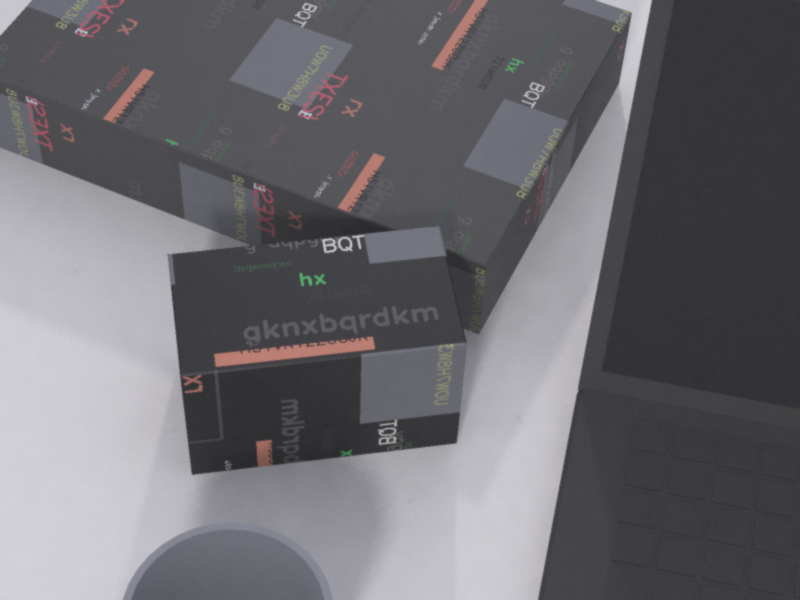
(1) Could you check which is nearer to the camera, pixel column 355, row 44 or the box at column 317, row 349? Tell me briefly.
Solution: Should be the box at column 317, row 349.
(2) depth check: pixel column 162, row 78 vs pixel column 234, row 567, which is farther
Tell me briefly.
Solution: That's pixel column 162, row 78.
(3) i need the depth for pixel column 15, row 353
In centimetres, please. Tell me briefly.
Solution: It's roughly 79.8 cm from the lens.
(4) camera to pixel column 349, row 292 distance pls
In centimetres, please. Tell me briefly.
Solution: Approximately 73.0 cm.
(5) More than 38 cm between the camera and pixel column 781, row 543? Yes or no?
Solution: yes
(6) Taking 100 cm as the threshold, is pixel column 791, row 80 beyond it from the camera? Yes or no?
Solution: no
